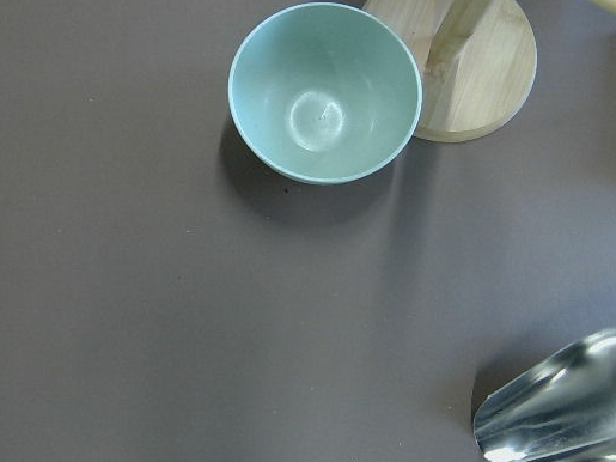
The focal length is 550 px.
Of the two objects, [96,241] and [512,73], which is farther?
[512,73]

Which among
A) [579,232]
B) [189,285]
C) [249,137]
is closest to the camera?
[249,137]

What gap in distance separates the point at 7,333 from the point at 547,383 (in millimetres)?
377

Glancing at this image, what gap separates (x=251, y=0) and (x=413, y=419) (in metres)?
0.350

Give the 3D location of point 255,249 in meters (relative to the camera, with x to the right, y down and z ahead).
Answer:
(-0.039, 0.014, 0.413)

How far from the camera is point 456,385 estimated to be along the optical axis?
40.5 cm

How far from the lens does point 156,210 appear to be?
1.356 feet

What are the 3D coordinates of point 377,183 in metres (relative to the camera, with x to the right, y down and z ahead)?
(0.054, -0.037, 0.429)

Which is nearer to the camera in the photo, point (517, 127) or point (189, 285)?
point (189, 285)

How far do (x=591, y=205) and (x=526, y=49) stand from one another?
0.135 meters

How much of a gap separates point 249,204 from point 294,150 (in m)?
0.053

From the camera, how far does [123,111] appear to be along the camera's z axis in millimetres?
426

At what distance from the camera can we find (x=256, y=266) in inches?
16.17

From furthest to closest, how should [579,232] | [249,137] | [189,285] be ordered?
[579,232] > [189,285] > [249,137]

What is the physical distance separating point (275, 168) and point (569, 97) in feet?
0.848

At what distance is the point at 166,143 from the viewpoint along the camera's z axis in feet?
1.390

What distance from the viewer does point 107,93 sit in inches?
16.84

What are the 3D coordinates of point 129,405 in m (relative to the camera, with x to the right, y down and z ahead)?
(-0.124, 0.121, 0.387)

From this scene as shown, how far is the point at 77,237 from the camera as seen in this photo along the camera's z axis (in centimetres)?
40.6

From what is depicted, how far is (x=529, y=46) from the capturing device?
17.68 inches

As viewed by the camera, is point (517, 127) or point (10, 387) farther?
point (517, 127)

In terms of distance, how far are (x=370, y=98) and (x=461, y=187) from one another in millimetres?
99

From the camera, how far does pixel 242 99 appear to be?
0.387 m
